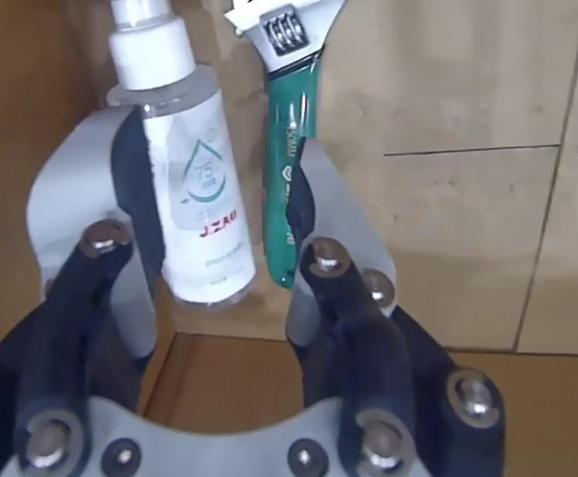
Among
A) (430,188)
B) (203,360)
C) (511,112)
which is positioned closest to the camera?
(511,112)

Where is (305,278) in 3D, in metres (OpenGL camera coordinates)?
(0.003, -0.008, -0.093)

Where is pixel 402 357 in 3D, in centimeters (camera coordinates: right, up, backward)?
(1.9, -2.0, -8.3)

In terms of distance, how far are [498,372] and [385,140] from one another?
0.138 metres

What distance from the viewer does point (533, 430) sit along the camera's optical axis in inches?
8.91

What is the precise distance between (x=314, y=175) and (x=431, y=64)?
0.072 m

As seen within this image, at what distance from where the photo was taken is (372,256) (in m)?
0.104

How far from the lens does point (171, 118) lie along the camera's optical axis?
0.438ft

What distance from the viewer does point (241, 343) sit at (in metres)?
0.267

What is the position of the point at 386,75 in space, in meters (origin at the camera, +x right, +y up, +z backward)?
(0.036, 0.059, -0.159)

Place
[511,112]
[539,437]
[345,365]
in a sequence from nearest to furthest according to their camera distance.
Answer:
[345,365] → [511,112] → [539,437]

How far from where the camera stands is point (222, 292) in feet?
0.577

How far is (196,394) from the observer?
0.814 feet

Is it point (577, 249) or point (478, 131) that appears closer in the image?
point (478, 131)

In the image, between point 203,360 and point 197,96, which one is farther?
point 203,360

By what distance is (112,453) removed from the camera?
0.064m

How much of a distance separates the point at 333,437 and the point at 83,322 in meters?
0.045

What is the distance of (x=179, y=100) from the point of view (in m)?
0.134

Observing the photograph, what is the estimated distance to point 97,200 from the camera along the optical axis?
0.329 feet

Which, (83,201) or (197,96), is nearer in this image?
(83,201)

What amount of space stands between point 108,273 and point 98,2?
0.396 feet

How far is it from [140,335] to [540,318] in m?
0.200
